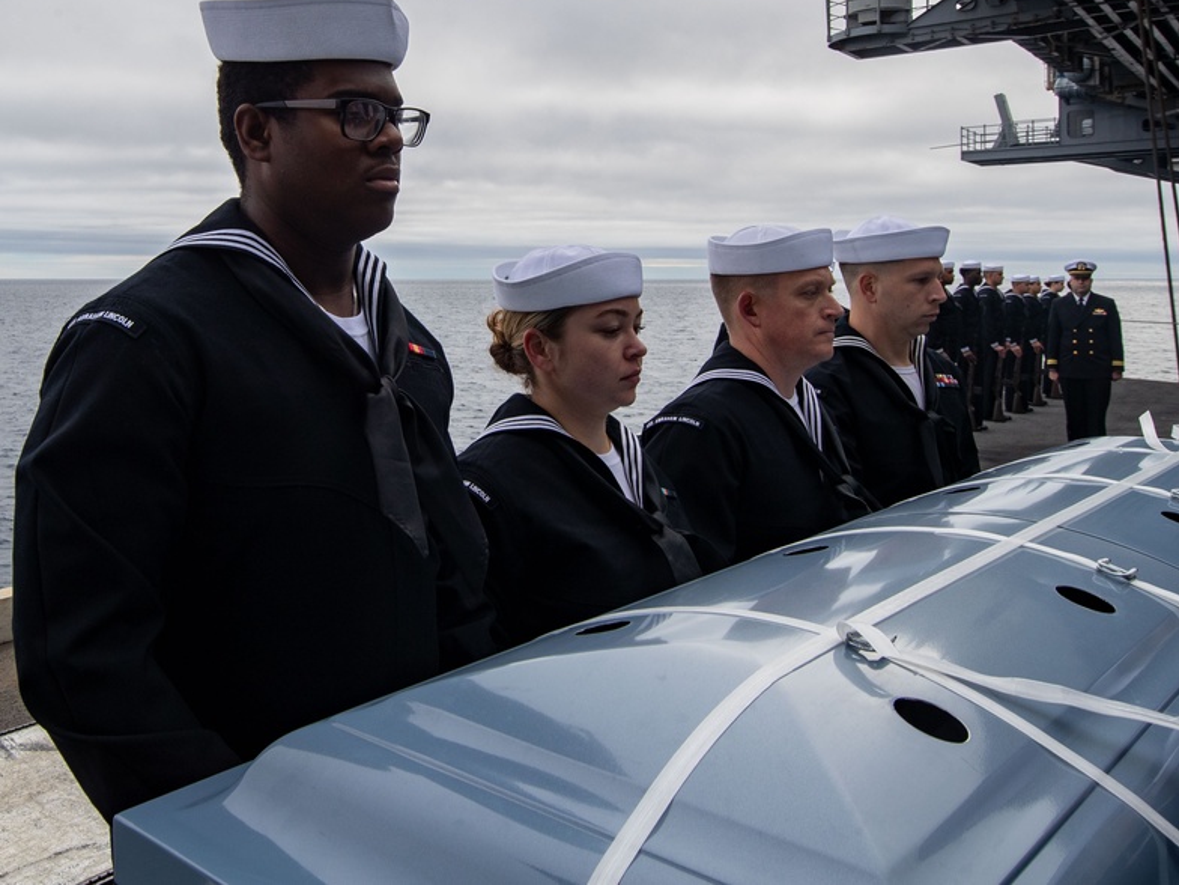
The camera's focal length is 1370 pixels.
**Question:** So how far away from us is the woman sailor with bun located at (569, 449) in this picture in m? Number only.
**Answer:** 2.39

**Question:** Which is nearer in depth, the surface at (869, 462) or the white sailor hat located at (306, 27)?
**Answer:** white sailor hat located at (306, 27)

**Question:** Distance from camera: which is greater, the surface at (433, 477) or the surface at (163, 446)?
**Answer:** surface at (433, 477)

**Question:** Range to the surface at (266, 659) in m? Number only.
**Answer:** 1.79

**Question:** How far off is the sailor with glasses located at (250, 441) from whoever took this picture in m? Number only.
**Answer:** 1.76

**Question:** How distant is the surface at (163, 446) from the sailor with glasses located at (250, 441) in m? Number only.
**Answer:** 0.11

**Question:** Now find how far the white sailor hat located at (306, 27) is from the woman sailor with bun located at (569, 449). (Unit: m) Number only.
**Answer:** 0.84

**Question:** I want to know how far the surface at (433, 477) is from the surface at (869, 462). (Unit: m) Number only.
**Answer:** 1.70

